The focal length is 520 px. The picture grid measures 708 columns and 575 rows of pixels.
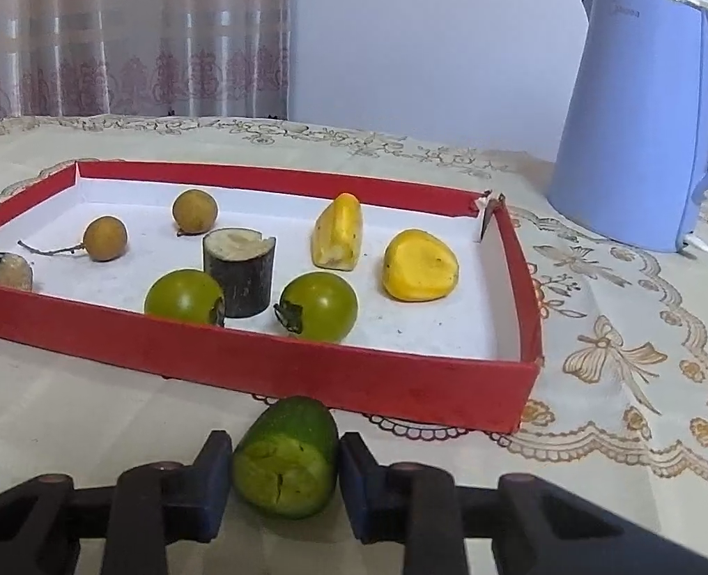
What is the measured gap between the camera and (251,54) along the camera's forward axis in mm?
1281

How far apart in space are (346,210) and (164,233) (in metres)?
0.12

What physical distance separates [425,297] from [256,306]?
8.7 centimetres

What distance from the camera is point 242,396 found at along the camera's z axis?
199mm

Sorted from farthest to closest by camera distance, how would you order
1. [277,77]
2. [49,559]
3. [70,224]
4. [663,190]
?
[277,77]
[663,190]
[70,224]
[49,559]

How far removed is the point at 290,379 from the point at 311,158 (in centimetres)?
35.3

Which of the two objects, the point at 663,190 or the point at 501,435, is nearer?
the point at 501,435

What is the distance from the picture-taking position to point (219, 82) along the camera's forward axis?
1.24 meters

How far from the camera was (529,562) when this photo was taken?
6.5 cm

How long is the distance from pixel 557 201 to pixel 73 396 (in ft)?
1.40

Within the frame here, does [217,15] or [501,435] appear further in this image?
[217,15]

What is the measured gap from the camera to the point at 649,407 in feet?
0.71

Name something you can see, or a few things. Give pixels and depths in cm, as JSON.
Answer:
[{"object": "embroidered cloth", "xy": [642, 363], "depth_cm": 24.6}, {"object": "dark cane stub", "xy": [240, 269], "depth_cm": 23.3}, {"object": "blue kettle", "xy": [649, 119], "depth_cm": 36.8}]

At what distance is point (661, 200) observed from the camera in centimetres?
38.7

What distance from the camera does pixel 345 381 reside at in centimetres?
18.8

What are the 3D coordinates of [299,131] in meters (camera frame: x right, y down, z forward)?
(-0.062, -0.190, 0.609)

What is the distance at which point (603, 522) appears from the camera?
70 mm

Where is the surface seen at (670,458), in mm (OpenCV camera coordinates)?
(141, 71, 188)
